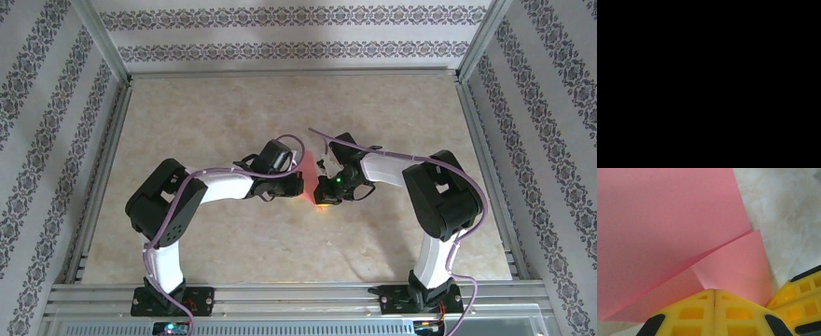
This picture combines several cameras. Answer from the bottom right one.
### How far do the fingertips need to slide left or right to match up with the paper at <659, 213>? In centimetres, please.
That's 3.0 cm to the left.

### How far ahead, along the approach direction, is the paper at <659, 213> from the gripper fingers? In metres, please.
Roughly 0.014 m.

